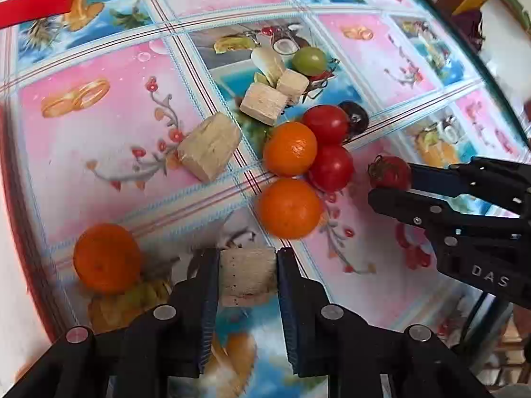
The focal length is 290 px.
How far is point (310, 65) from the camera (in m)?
0.219
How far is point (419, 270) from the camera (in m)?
0.193
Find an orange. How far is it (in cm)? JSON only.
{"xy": [289, 208], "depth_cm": 15.6}
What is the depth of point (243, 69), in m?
0.220
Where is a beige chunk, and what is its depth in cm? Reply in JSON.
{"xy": [212, 142], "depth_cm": 16.1}
